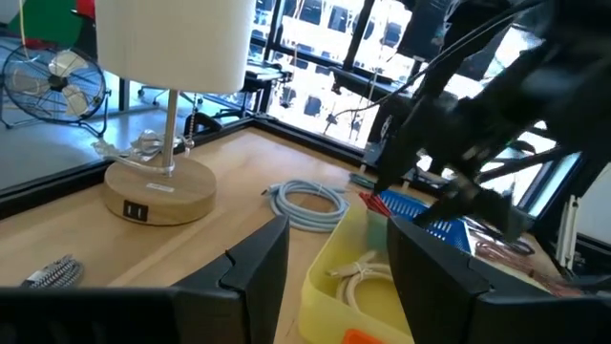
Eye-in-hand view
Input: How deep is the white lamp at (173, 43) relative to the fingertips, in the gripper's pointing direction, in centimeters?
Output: about 21.6cm
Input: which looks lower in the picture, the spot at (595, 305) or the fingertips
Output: the spot at (595, 305)
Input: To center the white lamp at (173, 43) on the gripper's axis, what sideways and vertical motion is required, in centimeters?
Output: left 13.8cm and up 7.3cm
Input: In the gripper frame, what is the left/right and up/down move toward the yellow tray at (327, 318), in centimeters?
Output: right 0.7cm and down 15.4cm
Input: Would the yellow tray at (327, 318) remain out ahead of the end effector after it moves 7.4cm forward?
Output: yes
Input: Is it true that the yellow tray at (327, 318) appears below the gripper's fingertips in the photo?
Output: yes
